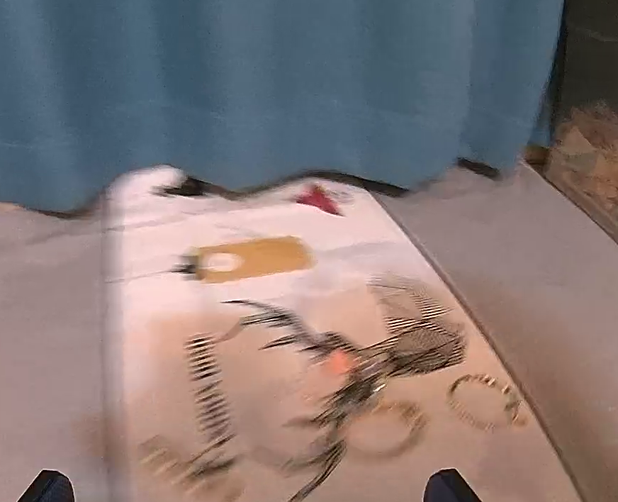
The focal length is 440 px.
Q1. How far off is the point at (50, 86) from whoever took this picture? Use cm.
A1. around 37.5cm

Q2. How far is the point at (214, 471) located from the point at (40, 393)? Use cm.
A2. around 15.9cm

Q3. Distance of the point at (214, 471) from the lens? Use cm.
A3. around 25.2cm

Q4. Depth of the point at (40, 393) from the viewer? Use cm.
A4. around 28.4cm

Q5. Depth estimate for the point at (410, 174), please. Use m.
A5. around 0.530m

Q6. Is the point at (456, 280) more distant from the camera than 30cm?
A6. yes

